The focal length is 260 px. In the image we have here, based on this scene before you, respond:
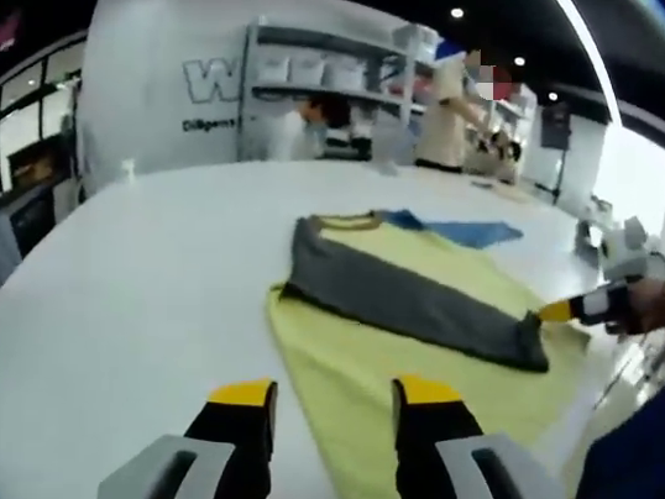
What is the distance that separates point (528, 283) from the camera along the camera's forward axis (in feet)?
1.147

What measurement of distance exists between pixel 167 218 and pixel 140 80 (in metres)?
2.440

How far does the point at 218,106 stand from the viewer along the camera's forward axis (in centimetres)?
217.4

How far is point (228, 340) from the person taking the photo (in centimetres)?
20.6

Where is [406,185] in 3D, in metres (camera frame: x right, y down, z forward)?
(0.246, -0.215, 0.845)

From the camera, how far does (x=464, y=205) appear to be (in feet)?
2.421

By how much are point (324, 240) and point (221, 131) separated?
8.208 ft

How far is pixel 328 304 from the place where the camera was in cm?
25.2

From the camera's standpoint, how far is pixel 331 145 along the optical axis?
96.88 inches

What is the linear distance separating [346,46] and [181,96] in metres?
1.702

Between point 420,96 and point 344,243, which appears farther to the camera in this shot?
point 420,96

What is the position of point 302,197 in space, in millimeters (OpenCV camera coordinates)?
(-69, -121, 596)

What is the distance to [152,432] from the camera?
0.114m

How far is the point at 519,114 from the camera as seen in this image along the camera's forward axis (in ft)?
10.556

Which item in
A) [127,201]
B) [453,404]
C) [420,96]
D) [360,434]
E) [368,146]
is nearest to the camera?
[453,404]

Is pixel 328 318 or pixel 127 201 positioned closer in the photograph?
pixel 328 318

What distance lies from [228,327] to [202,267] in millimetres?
116

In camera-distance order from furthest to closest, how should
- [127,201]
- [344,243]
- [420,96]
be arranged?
[420,96] > [127,201] > [344,243]

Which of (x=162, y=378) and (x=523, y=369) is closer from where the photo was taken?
(x=162, y=378)

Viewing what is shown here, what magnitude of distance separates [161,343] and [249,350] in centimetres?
8.3

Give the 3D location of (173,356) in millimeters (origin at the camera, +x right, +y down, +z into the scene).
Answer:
(-133, 88, 178)

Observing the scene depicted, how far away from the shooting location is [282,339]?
0.687 feet

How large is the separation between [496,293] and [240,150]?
2.662m
